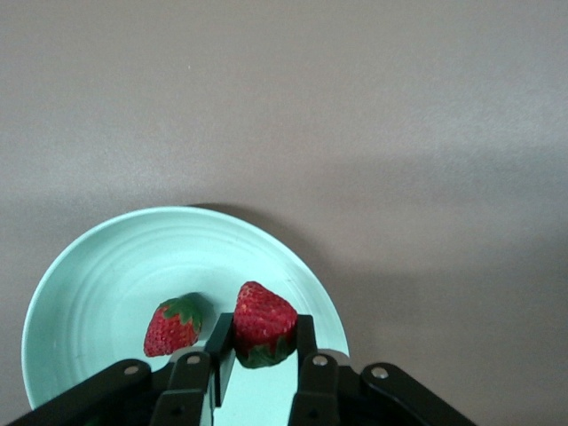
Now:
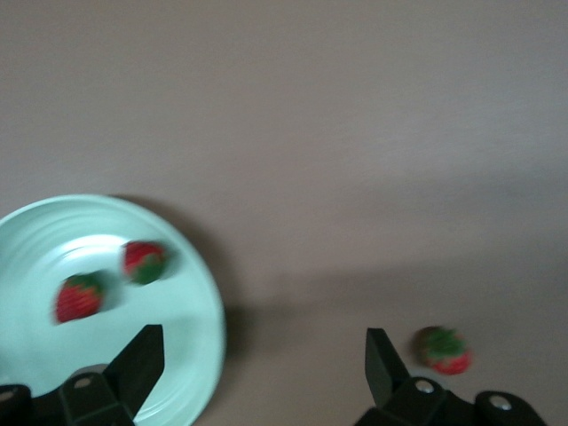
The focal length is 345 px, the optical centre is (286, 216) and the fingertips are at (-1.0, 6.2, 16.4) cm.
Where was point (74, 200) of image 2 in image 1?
[164, 211]
